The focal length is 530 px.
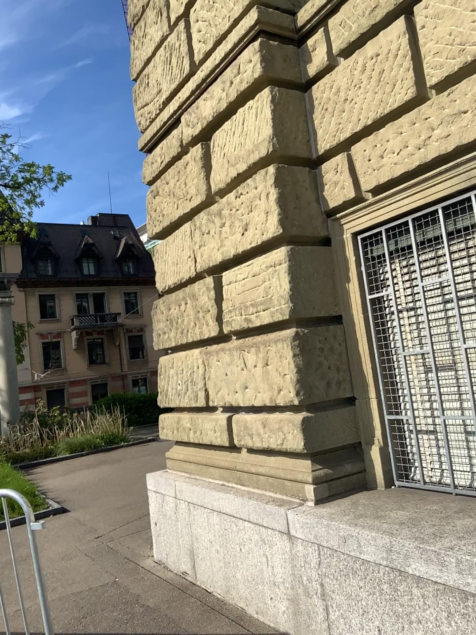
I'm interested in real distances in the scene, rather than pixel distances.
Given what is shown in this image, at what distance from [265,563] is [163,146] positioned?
324 centimetres

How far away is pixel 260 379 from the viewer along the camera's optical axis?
3.35m

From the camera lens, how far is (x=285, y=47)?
11.0ft

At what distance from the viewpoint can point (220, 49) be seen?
146 inches

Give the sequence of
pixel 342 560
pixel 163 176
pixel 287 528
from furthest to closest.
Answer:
pixel 163 176
pixel 287 528
pixel 342 560

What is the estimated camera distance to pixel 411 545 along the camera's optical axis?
2236 mm

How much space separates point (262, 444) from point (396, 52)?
7.76 feet

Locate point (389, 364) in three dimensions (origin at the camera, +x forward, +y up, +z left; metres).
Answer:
(3.21, -0.33, -0.92)

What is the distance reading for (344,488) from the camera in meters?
3.11

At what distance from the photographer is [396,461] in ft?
10.4

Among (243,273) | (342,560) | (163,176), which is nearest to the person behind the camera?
(342,560)

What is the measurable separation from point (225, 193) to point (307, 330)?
1.16 m

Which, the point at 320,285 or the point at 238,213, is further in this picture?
the point at 238,213

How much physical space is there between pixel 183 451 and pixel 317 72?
2978 millimetres

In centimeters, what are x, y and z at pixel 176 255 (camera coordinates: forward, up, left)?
(431, 45, 50)

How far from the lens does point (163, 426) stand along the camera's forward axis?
15.1ft

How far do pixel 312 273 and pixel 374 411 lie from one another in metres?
0.92

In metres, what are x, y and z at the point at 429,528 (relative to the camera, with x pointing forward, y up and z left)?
(2.30, -0.94, -0.83)

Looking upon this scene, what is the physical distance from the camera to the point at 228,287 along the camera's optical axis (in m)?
3.68

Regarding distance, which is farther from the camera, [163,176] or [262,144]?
[163,176]

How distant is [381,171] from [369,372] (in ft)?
3.88

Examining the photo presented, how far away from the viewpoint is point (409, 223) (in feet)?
9.61

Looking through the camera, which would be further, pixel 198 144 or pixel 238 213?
pixel 198 144
